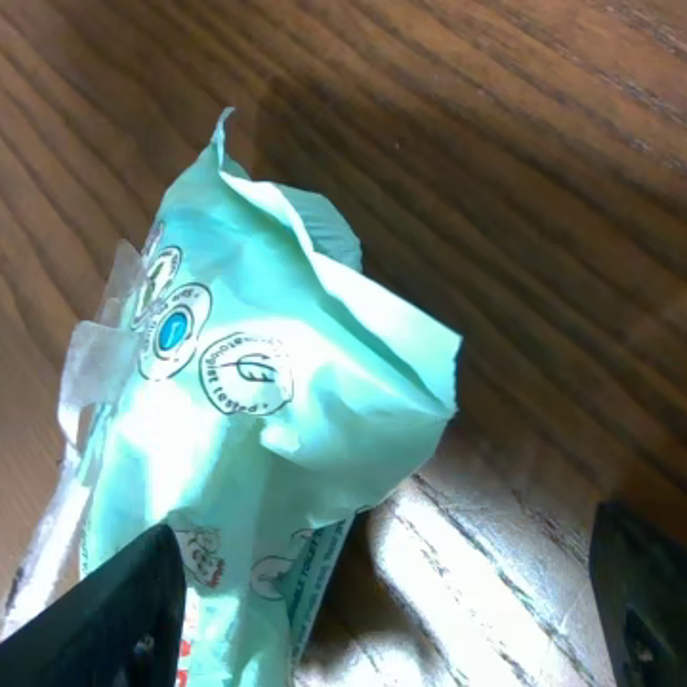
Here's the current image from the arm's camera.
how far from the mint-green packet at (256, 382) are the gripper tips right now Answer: around 3.4 centimetres
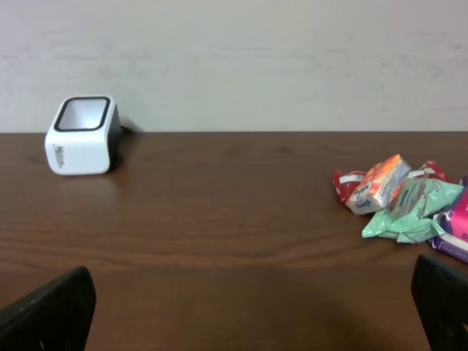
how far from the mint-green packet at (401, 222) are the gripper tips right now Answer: around 29.4 centimetres
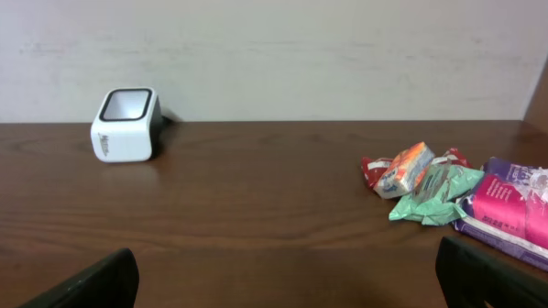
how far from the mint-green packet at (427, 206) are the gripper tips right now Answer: around 29.4 centimetres
